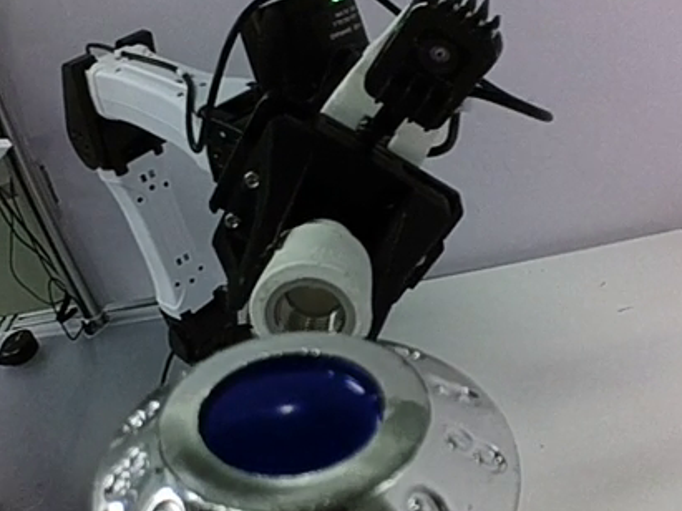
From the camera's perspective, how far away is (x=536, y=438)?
1.957ft

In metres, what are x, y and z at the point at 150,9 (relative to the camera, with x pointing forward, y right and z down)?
(0.669, -0.247, -0.321)

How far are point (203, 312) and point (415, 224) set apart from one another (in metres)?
0.481

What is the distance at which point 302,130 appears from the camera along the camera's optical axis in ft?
0.719

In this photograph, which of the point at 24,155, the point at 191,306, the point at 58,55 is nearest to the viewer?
the point at 191,306

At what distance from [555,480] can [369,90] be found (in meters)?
0.499

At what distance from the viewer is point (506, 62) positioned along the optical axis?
730mm

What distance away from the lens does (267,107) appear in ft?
0.773

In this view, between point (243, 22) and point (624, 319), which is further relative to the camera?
point (624, 319)

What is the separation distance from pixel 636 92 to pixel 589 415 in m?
0.478

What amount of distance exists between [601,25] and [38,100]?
0.805 meters

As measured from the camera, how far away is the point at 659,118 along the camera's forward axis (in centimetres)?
77.6

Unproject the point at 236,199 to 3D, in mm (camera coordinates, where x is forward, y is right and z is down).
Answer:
(239, -44, -24)

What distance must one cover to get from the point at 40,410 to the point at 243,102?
653 mm

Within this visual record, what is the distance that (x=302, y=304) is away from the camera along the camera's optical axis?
17.5cm

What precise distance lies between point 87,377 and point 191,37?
1.734 ft

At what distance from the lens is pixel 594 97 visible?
757 mm

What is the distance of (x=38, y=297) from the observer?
1.022m

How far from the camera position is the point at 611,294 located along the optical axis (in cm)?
76.1

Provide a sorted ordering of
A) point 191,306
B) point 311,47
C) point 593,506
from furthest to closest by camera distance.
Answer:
point 191,306
point 593,506
point 311,47

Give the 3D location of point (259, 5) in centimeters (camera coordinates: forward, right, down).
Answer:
(28.6, -4.3, -13.4)

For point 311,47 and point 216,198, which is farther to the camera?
point 311,47

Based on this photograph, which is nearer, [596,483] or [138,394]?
[596,483]
